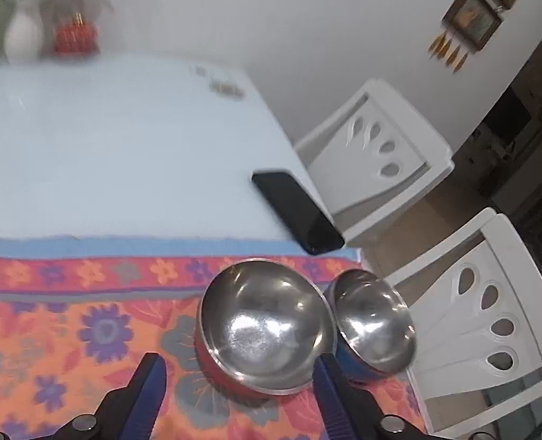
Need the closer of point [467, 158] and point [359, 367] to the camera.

point [359, 367]

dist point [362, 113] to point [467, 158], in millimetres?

3662

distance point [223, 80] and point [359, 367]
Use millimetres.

706

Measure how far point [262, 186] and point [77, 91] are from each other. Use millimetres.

390

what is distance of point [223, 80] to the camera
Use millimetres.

749

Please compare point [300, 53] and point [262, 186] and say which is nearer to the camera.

point [262, 186]

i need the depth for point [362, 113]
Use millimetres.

818

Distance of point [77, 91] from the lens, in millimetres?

496

